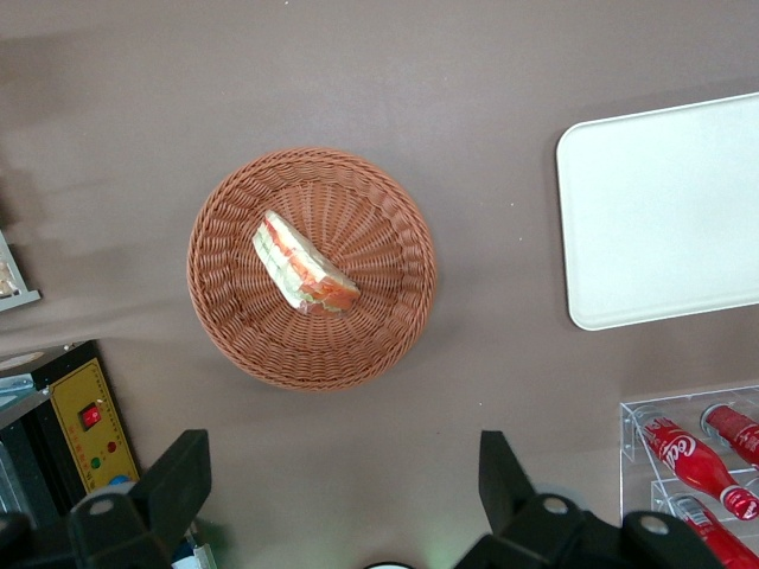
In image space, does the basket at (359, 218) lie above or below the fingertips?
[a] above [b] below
a
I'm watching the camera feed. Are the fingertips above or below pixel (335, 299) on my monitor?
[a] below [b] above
a
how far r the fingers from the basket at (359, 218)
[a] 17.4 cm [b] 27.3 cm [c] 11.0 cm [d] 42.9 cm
d
